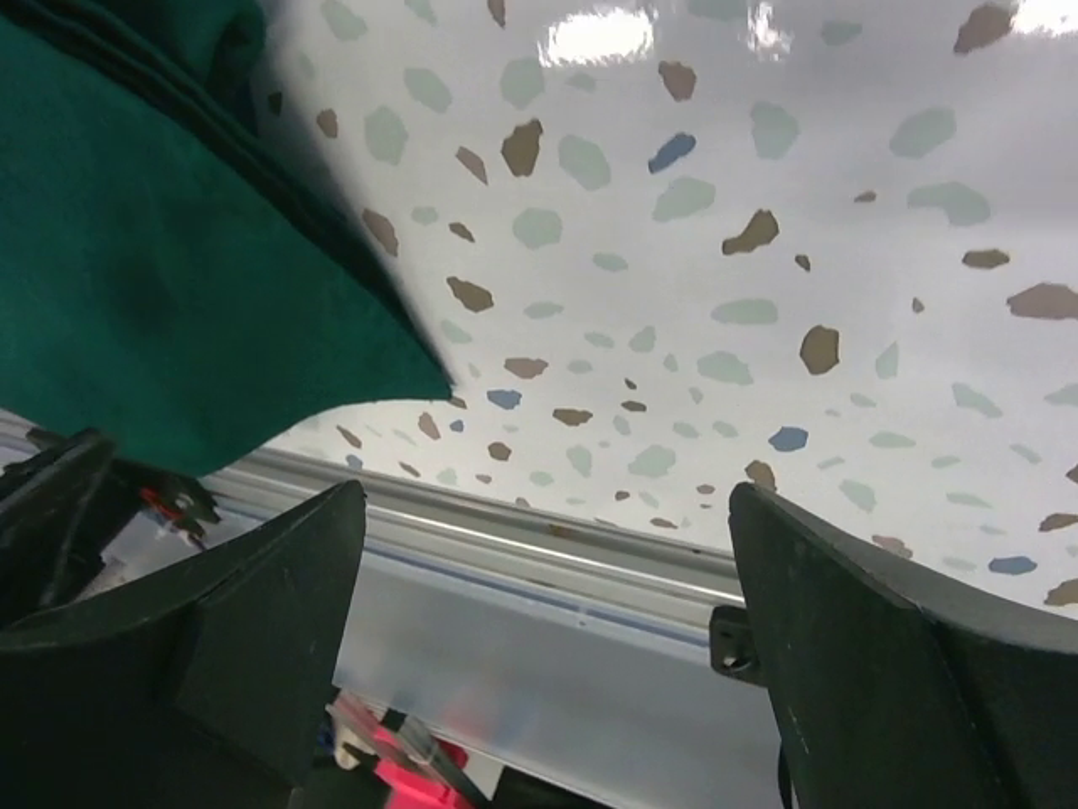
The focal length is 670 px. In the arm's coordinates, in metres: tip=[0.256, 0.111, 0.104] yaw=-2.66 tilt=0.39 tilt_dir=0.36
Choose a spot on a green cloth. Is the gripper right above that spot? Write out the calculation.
Green cloth: pixel (186, 316)
Going straight down, the gripper lands at: (665, 257)
Offset right in the image ≈ -0.171 m
Offset up in the image ≈ -0.038 m
Image right, in the arm's axes = (cos(yaw), sin(yaw)) = (cos(-2.66), sin(-2.66)) = (-0.886, -0.463)
Image up, in the arm's axes = (-sin(yaw), cos(yaw)) = (0.463, -0.886)
Move = offset right * image right + offset up * image up = -0.171 * (-0.886, -0.463) + (-0.038) * (0.463, -0.886) = (0.134, 0.113) m
Goal = tip + move = (0.256, 0.111) + (0.134, 0.113) = (0.390, 0.224) m
Distance to move = sqrt(0.134^2 + 0.113^2) = 0.175 m
Lined up (within 0.02 m)? 0.175 >= 0.02, so no
